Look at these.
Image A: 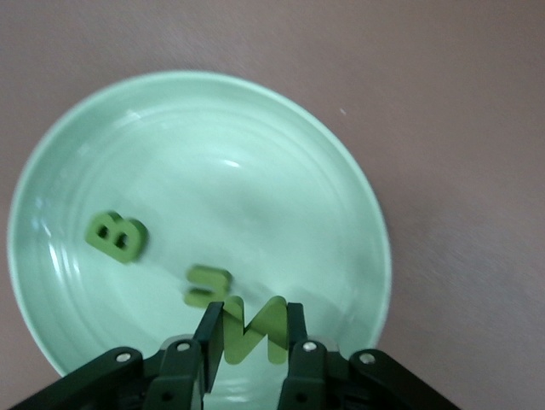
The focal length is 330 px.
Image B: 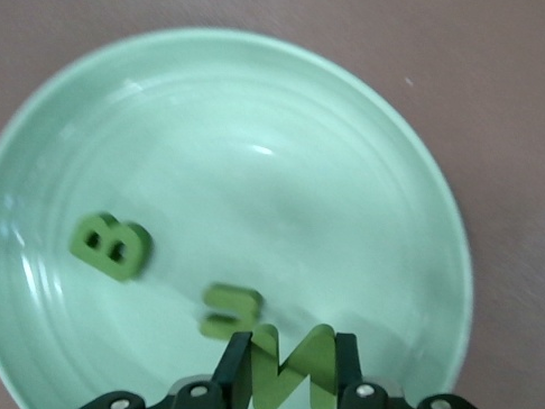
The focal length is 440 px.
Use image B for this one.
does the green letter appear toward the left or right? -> Left
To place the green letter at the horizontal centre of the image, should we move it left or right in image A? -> Right
